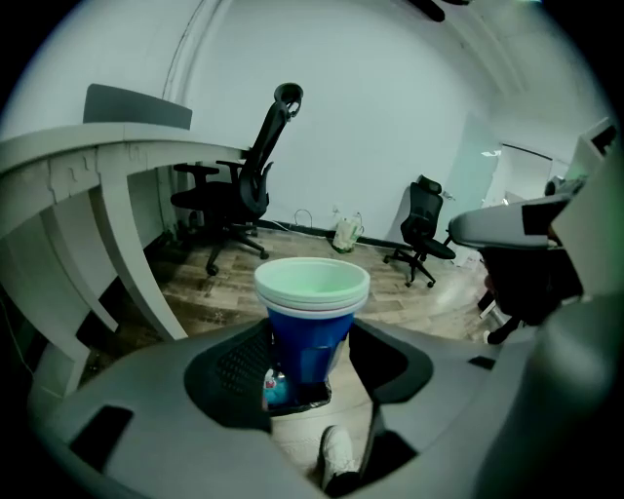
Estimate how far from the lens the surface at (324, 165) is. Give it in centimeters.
127.5

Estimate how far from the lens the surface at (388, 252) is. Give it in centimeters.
183.0

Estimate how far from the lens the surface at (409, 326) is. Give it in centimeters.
86.4

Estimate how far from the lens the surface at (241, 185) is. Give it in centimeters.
69.7

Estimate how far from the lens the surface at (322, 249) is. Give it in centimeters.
145.4

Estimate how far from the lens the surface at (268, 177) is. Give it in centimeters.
124.7

